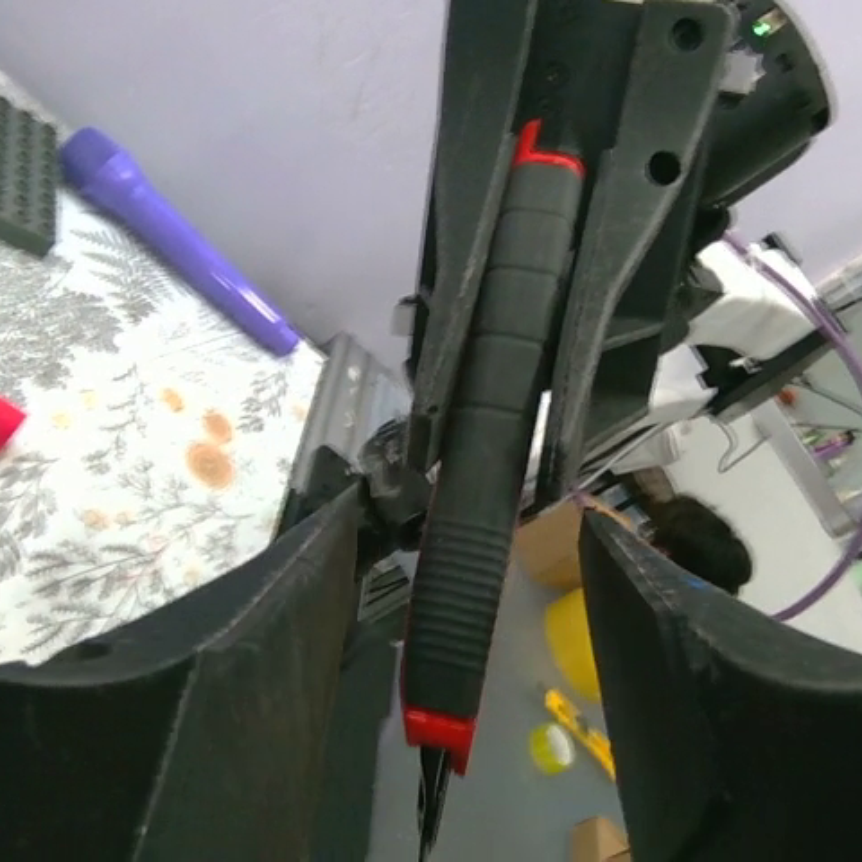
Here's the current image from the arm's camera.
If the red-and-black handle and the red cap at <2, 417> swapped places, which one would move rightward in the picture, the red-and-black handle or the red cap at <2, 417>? the red cap
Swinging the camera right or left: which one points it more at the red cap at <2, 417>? left
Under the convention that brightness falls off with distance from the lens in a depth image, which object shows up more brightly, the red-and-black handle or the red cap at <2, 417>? the red-and-black handle
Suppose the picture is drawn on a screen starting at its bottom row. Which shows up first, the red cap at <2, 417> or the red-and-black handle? the red-and-black handle
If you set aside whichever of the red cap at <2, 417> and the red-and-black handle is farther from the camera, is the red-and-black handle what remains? yes
